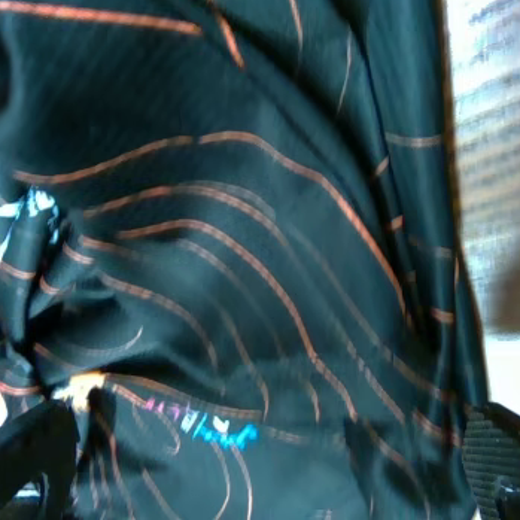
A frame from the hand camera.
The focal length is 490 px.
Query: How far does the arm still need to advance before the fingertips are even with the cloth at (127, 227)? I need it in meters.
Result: 0.023 m along the approach axis.
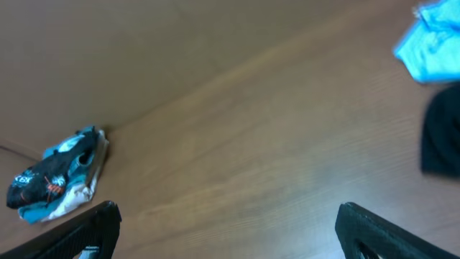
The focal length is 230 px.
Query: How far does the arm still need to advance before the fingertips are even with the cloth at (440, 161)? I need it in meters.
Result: 0.197 m along the approach axis.
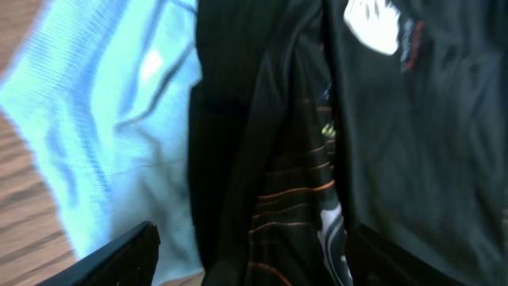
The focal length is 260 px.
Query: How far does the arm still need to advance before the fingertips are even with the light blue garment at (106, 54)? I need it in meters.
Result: 0.048 m along the approach axis.
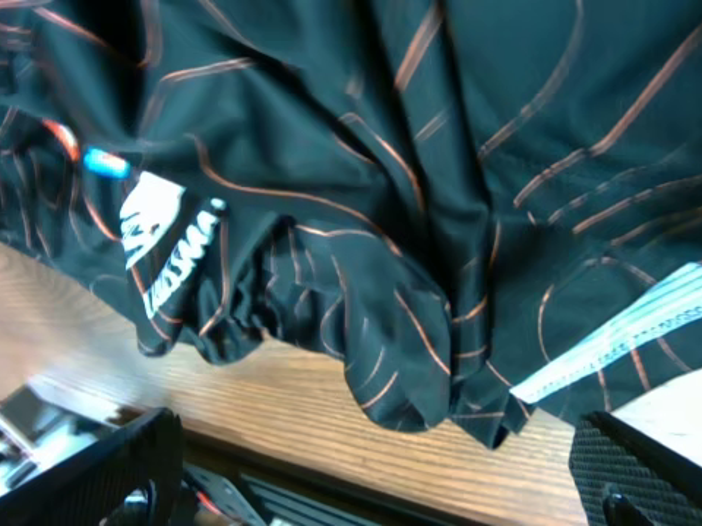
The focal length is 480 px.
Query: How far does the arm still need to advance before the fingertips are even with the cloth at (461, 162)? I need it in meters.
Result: 0.045 m along the approach axis.
